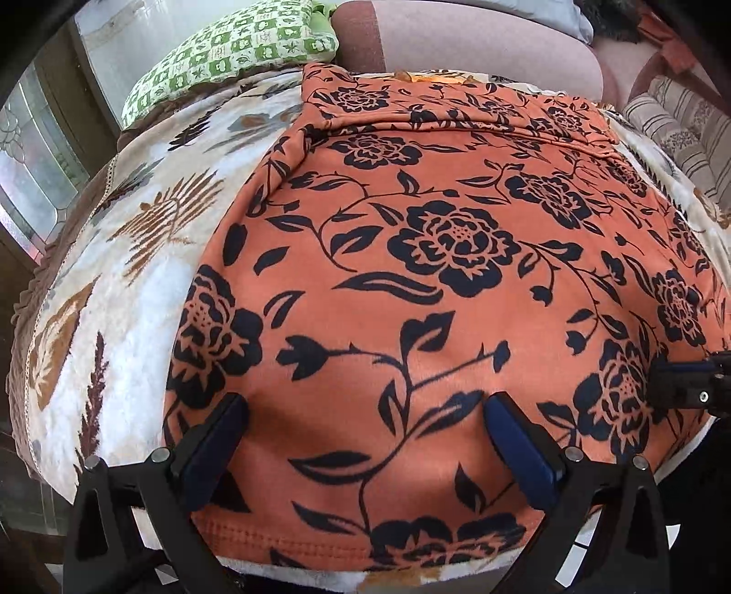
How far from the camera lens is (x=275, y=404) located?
0.352 feet

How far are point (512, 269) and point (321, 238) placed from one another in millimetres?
106

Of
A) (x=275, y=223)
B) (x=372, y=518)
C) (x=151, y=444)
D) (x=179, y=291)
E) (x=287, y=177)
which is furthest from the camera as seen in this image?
(x=287, y=177)

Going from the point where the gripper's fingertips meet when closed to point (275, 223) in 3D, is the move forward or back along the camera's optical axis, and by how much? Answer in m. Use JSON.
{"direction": "forward", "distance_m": 0.031}

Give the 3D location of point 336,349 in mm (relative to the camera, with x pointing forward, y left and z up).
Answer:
(114, 11, -14)

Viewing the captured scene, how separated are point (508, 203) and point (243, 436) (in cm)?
20.5

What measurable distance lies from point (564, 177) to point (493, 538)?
0.27 meters

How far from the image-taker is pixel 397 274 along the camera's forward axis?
5.31 inches

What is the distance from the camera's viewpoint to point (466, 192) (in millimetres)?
171

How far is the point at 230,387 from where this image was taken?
0.11 meters

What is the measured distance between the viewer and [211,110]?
34.5cm

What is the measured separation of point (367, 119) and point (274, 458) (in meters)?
0.28

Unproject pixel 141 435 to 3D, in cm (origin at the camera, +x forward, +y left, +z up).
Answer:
(10.9, 12.6, -6.8)

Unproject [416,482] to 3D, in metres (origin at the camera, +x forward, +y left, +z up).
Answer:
(0.090, -0.020, -0.063)

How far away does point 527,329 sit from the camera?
0.11 meters

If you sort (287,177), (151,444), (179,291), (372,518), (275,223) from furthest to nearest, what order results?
(287,177) → (275,223) → (179,291) → (151,444) → (372,518)

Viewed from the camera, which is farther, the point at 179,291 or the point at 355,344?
the point at 179,291

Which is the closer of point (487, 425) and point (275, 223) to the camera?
point (487, 425)

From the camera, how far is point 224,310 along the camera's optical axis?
0.13 m

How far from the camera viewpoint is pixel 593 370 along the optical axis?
0.10 meters

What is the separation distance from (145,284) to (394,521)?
20.0cm

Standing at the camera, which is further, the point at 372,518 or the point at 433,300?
the point at 433,300

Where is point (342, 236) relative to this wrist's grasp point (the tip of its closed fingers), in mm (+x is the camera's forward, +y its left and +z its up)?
(20, 12, 78)

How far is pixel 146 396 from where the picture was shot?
118mm

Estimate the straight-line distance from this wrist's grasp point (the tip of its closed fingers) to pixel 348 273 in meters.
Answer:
0.06

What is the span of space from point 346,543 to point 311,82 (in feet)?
1.33

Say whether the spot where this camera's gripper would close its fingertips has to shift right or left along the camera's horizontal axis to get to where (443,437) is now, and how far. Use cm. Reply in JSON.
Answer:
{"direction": "right", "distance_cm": 3.1}
